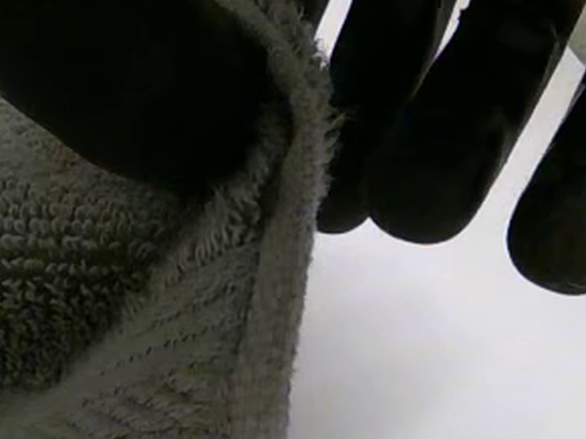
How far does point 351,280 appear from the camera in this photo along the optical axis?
0.997ft

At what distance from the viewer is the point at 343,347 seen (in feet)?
0.917

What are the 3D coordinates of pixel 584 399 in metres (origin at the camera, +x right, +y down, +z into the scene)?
(0.130, 0.080, 0.343)

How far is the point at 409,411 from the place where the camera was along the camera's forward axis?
10.87 inches

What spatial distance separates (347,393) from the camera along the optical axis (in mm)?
266

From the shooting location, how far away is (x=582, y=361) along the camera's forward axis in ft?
1.189

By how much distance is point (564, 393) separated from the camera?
0.337 metres

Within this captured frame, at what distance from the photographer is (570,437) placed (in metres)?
0.319

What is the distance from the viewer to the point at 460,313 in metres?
0.329

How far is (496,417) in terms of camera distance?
0.301 m

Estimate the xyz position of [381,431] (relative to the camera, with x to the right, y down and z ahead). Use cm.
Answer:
(3.0, 7.2, 26.3)
